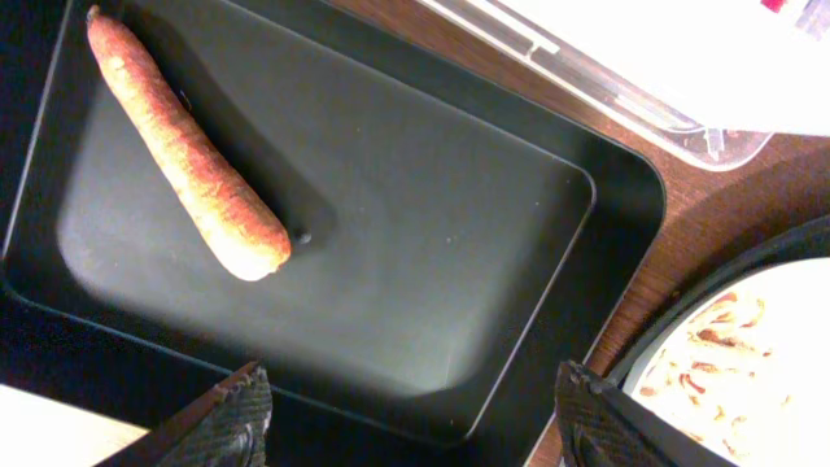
Up or down in image to aim the gripper at the carrot stick: up
hand lateral shift for the carrot stick: left 9.7 cm
the shallow black tray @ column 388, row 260 camera distance: 21.0 cm
the carrot stick distance along gripper axis: 10.3 cm
the shallow black tray left-right relation to gripper: left
